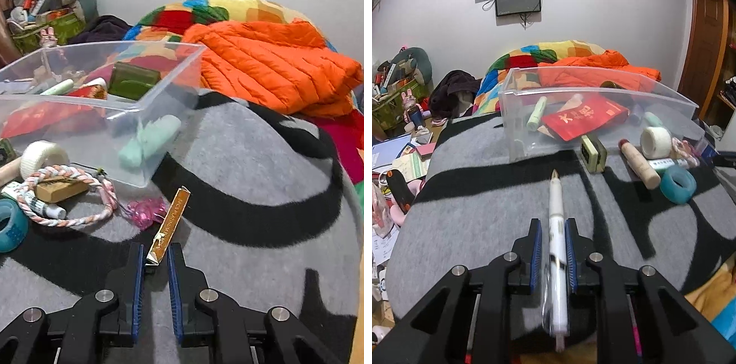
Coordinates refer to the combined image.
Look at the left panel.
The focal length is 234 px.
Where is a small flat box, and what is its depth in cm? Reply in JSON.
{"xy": [170, 220], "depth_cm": 14.1}
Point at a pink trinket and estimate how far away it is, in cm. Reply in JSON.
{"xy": [145, 211], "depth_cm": 15.8}
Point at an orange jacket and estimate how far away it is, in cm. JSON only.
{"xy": [270, 60], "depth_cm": 37.5}
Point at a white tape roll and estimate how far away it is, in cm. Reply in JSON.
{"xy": [43, 158], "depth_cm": 16.2}
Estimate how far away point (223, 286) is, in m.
0.125
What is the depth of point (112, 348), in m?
0.106
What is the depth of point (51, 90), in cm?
29.8
